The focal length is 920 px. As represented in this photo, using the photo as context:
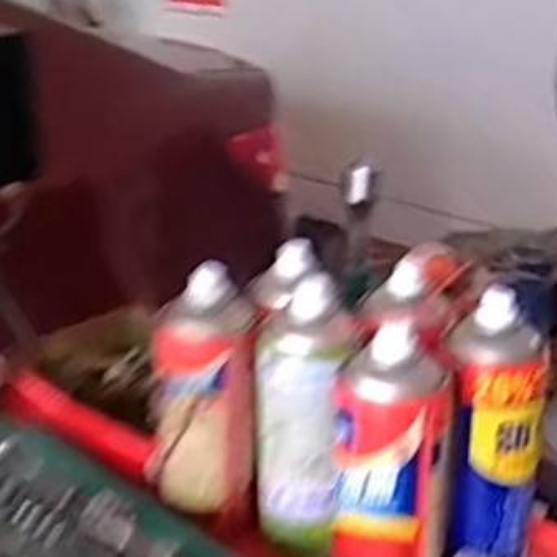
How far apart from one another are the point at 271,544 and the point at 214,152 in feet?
5.677

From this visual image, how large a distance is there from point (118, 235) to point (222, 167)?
1.138 ft

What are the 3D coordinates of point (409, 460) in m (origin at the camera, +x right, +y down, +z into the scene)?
(0.071, 0.098, 0.493)

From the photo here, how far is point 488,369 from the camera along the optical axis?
526 millimetres

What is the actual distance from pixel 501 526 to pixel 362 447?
0.122m

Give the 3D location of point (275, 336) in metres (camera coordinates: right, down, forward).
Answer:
(-0.002, 0.035, 0.555)

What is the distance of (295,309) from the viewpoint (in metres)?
0.556

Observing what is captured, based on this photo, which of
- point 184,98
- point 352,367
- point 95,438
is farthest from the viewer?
point 184,98

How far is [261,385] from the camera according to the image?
0.562 m

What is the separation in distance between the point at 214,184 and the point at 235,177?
6.0 cm

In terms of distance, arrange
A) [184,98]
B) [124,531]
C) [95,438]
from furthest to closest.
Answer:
1. [184,98]
2. [95,438]
3. [124,531]

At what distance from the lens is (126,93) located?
2.174m

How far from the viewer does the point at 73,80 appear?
215.6cm

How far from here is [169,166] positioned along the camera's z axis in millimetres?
2292

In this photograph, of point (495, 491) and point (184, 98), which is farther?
point (184, 98)

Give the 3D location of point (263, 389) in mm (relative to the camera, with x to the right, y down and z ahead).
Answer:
(-9, 68, 562)

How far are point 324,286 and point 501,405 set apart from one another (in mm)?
125

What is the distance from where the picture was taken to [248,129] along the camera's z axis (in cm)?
219.2

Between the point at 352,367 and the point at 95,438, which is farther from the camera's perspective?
the point at 95,438

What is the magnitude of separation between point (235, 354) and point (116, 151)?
5.853 feet

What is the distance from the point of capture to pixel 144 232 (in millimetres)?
2395

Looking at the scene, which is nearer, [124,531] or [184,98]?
[124,531]

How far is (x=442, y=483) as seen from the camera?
512mm
